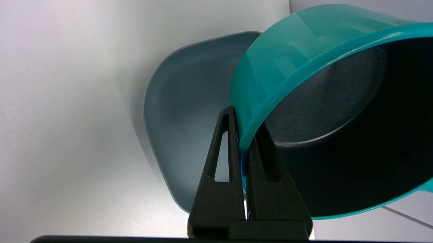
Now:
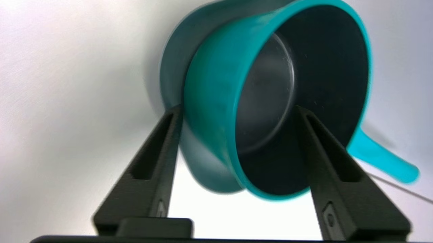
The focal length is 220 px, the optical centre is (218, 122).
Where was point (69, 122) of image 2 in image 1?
[45, 162]
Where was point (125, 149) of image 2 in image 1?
[102, 184]
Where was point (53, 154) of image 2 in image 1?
[28, 194]
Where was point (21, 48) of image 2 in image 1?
out of view
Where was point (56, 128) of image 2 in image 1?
[31, 169]
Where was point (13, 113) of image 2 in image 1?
out of view
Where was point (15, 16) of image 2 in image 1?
out of view
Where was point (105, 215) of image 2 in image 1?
on the gripper
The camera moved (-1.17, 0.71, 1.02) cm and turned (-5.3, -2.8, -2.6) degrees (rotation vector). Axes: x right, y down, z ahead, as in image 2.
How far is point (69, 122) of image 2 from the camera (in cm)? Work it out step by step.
Same point in image 1: (45, 162)
Lens distortion: small
With the camera's turn undone = (45, 162) rotated by (5.3, 2.8, 2.6) degrees = (62, 133)
Shift in y = 133 - 122 = 11 px
Pixels from centre = 133 - 122 = 11 px
Depth = (focal length · move down - pixels from centre · move ahead) / shift = (220 · 0.71 - 11 · 1.02) / 11 = (156.2 - 11.22) / 11 = 144.98 / 11 = 13.2 cm
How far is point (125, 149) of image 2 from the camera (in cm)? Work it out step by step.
Same point in image 1: (102, 184)
Lens distortion: small
With the camera's turn undone = (102, 184) rotated by (5.3, 2.8, 2.6) degrees = (115, 157)
Shift in x = 115 - 125 = -10 px
Pixels from centre = 115 - 218 = -103 px
Depth = (focal length · move right - pixels from centre · move ahead) / shift = (220 · (-1.17) - (-103) · 1.02) / (-10) = (-257.4 - (-105.06)) / (-10) = -152.34 / (-10) = 15.2 cm
